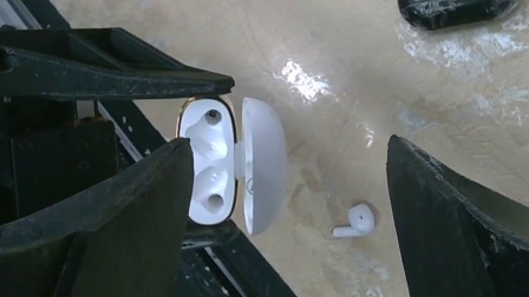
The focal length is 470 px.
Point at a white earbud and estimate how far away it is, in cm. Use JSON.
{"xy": [360, 225], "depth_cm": 28.2}
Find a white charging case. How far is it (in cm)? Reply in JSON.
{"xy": [253, 160], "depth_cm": 16.9}
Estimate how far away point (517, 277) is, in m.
0.06
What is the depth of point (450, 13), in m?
0.25
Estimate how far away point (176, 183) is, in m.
0.12
